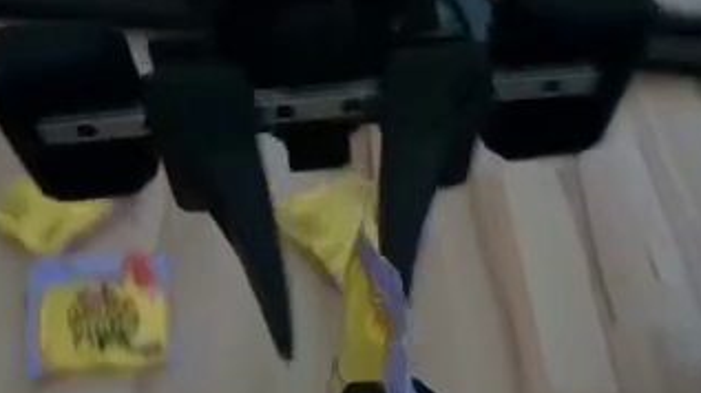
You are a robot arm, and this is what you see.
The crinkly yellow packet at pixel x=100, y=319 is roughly 8 cm across.
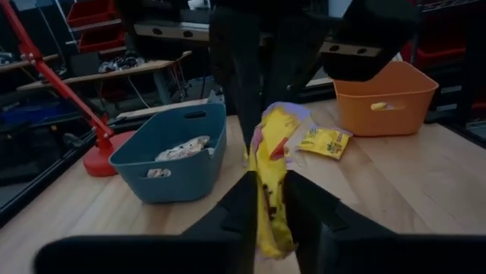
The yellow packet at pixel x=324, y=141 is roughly 7 cm across.
